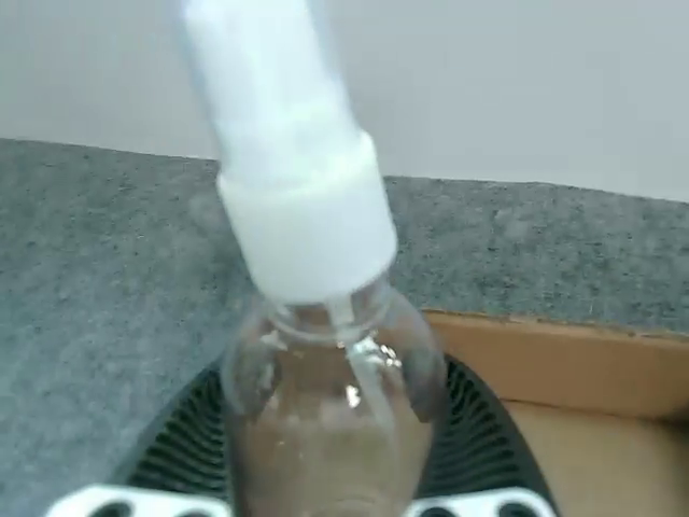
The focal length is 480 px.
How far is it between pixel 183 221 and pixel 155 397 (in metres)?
0.11

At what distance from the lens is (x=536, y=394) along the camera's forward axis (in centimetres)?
16.3

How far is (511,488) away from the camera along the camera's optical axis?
0.257ft

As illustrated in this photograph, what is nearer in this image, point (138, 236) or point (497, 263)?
point (497, 263)

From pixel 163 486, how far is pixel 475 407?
58 millimetres

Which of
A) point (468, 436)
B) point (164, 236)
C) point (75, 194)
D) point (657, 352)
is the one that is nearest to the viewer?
point (468, 436)

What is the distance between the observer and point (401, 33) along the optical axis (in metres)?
0.21

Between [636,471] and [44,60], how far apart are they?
35.9 cm

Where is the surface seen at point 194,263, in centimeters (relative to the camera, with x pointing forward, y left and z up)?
(24.0, 8.0, -0.2)

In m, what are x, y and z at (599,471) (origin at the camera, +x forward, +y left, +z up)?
(0.151, -0.075, -0.066)

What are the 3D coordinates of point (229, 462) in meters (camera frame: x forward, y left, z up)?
(0.088, 0.023, -0.037)

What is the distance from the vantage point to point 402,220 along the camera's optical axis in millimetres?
243

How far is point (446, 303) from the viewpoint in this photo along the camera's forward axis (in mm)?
204

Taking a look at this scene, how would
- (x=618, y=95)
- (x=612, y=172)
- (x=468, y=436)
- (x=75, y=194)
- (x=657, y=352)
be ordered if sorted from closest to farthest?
(x=468, y=436) < (x=657, y=352) < (x=618, y=95) < (x=612, y=172) < (x=75, y=194)

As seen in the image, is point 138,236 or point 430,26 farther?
point 138,236

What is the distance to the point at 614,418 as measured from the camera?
0.16 metres

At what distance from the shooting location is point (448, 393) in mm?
101

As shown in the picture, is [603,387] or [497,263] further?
[497,263]

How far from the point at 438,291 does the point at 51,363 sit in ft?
0.55

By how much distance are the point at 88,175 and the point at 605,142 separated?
0.967ft

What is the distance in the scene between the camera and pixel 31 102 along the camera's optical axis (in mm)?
322

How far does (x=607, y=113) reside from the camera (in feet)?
0.70

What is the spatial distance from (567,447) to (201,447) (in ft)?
0.40
